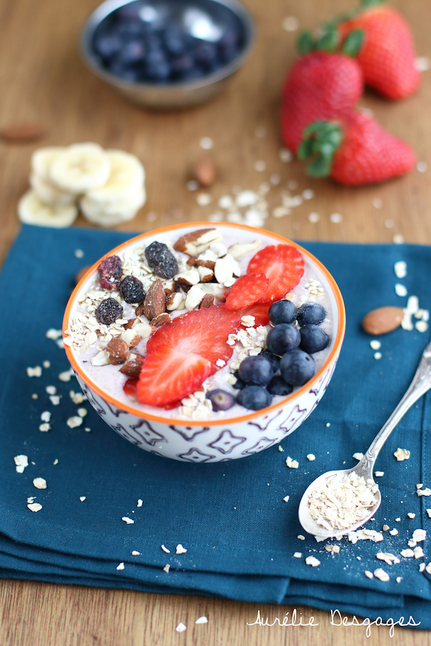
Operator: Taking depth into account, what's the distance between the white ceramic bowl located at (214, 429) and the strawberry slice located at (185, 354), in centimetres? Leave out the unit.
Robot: 3.5
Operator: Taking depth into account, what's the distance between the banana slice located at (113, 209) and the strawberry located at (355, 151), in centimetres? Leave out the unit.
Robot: 14.5
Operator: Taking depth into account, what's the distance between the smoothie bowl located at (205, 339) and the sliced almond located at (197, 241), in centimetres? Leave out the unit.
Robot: 6.0
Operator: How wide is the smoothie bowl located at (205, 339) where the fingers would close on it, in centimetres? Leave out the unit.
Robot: 11.9
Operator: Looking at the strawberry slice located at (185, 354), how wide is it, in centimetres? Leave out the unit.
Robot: 2.9
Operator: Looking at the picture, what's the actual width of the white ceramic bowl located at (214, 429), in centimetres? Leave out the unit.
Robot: 10.7
